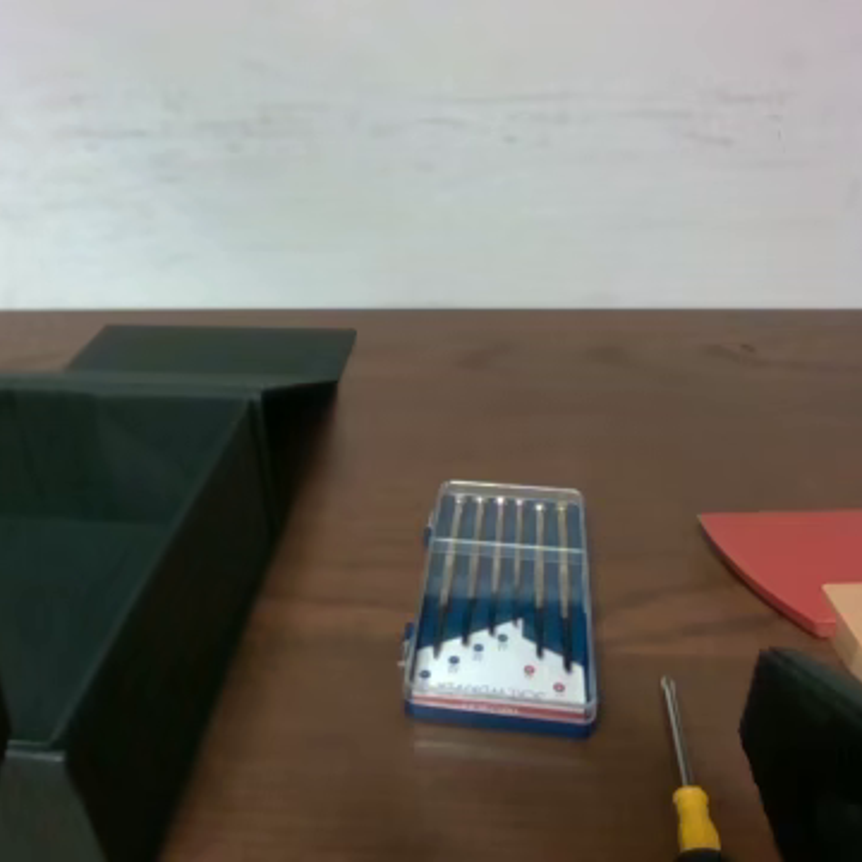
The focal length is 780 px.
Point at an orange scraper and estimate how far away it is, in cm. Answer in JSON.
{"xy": [846, 566], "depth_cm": 32.8}
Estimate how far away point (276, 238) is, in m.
0.577
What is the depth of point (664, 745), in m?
0.275
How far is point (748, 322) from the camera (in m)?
0.566
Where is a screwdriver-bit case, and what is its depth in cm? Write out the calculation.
Pixel: (501, 633)
Opposite edges: (422, 600), (589, 614)
Size in pixels = √((589 − 422)² + (614 − 600)²) = 168 px
Actual size ≈ 6.9 cm
Depth = focal length × actual size / size in pixels = 780 × 6.9 / 168 = 32.0 cm
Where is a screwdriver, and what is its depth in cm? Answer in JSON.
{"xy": [693, 798], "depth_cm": 24.5}
